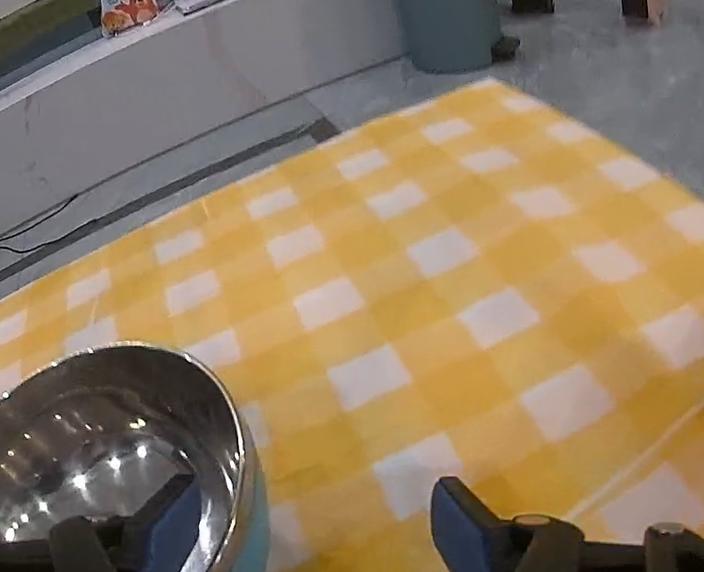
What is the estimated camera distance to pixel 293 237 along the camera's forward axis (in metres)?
0.34

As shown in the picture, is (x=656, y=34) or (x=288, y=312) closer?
(x=288, y=312)

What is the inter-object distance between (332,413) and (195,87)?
132.5cm

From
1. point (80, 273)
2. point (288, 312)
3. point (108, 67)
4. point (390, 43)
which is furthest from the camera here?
point (390, 43)

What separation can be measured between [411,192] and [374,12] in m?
1.27

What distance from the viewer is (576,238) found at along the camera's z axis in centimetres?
28.7

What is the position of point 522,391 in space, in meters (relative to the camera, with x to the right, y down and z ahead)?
(0.066, 0.040, 0.231)

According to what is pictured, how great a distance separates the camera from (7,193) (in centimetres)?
134.9

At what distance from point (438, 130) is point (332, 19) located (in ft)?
3.85

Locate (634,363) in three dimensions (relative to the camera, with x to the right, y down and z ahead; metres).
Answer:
(0.110, 0.028, 0.225)

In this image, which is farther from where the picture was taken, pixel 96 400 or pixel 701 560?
pixel 96 400

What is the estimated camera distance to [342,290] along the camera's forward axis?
30.1cm

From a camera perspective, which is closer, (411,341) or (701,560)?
(701,560)

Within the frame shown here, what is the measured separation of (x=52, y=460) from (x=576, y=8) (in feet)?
5.89

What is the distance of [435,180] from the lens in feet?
1.15

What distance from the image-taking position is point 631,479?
0.19 meters

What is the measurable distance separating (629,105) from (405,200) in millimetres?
991

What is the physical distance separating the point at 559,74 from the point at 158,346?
1306 millimetres

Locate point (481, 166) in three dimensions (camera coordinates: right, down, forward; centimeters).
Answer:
(7.5, -7.0, 35.2)

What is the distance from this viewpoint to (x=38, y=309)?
361 millimetres

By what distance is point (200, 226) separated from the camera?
0.38 meters

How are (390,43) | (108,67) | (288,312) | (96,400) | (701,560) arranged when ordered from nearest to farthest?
1. (701,560)
2. (96,400)
3. (288,312)
4. (108,67)
5. (390,43)

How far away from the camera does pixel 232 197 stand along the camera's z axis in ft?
1.31
